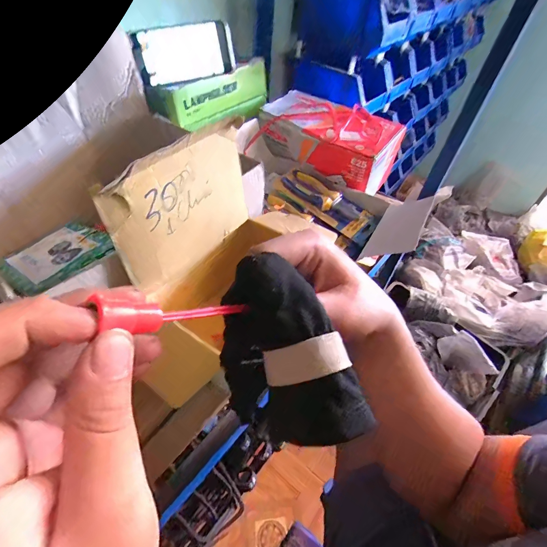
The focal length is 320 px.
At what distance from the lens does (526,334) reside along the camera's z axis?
104.6cm

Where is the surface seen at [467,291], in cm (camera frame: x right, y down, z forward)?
(73.4, 6.7, 121.1)

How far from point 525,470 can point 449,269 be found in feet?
3.658

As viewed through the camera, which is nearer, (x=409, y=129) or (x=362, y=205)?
(x=362, y=205)

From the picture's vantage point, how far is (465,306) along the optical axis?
3.589ft

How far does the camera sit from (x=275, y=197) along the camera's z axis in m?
0.593

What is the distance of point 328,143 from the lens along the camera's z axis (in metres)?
0.586

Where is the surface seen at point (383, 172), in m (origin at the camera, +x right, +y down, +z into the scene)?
(0.223, -0.206, 0.652)

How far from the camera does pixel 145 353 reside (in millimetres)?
151

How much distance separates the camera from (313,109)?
24.36 inches

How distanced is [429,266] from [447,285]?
0.314 ft

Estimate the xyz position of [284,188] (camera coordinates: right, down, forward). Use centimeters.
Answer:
(2.0, -15.8, 59.9)

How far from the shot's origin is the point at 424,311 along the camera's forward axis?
1123 mm

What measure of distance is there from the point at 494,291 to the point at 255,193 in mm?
1160

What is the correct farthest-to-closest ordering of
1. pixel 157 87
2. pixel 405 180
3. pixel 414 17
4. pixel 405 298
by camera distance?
1. pixel 405 180
2. pixel 405 298
3. pixel 414 17
4. pixel 157 87

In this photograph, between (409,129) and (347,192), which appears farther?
(409,129)

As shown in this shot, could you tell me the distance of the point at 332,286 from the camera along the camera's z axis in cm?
21.7

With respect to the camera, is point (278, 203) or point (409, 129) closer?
point (278, 203)

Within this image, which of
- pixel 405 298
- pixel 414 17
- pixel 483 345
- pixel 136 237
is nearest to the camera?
pixel 136 237

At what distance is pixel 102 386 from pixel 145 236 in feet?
0.820

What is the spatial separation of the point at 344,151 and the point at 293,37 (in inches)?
16.21

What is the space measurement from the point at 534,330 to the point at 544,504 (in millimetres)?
1007

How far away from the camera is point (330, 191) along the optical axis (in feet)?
1.948
